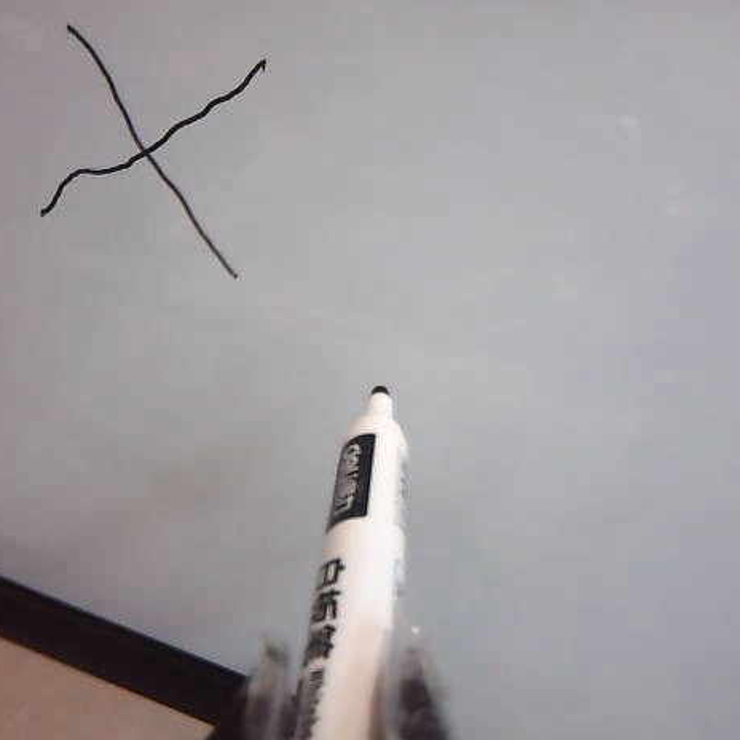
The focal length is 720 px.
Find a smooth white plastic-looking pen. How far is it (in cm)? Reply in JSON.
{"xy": [358, 586], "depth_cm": 11.2}
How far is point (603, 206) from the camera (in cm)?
29.1
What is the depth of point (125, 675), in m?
0.404
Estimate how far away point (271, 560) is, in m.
0.381
